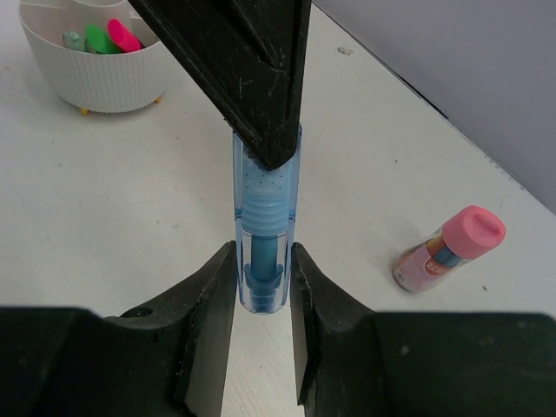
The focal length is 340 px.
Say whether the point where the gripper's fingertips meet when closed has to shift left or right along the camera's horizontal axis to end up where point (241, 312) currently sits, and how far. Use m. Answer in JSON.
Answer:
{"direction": "left", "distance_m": 0.028}

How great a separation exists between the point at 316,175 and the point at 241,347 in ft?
0.771

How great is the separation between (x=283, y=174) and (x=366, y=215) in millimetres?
317

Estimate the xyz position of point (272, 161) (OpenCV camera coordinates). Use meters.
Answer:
(-0.002, -0.019, 0.123)

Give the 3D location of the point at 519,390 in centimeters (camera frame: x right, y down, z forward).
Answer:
(2.1, 1.6, 3.0)

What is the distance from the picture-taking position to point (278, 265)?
0.143m

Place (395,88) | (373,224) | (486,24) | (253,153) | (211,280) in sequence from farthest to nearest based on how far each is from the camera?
(395,88) > (486,24) > (373,224) > (253,153) > (211,280)

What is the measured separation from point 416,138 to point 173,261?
42.2cm

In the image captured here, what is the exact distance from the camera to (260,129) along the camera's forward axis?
0.118 m

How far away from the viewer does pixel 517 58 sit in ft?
1.673

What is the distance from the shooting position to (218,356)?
0.321 feet

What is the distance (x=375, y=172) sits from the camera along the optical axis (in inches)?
18.83

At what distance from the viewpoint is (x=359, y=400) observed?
3.9cm

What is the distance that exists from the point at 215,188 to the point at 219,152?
5.7cm

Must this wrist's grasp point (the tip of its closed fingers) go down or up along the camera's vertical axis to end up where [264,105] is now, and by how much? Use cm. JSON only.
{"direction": "up", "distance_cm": 5.3}

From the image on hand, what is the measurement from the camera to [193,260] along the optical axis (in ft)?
1.122

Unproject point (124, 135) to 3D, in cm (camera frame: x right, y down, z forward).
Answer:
(-18.3, -9.4, 40.2)

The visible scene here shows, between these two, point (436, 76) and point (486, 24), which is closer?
point (486, 24)

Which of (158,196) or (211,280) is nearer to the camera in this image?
(211,280)

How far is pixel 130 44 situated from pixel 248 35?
0.306 meters

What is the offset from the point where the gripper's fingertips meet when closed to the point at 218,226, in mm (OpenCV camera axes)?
(-58, -3, 220)

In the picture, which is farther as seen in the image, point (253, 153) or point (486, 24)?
point (486, 24)

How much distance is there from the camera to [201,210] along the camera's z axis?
375 mm

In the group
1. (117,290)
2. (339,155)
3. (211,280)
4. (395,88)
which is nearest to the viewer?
(211,280)

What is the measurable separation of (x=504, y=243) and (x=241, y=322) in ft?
1.253

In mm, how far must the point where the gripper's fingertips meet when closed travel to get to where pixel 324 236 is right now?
256

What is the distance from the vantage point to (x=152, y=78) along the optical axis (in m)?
0.389
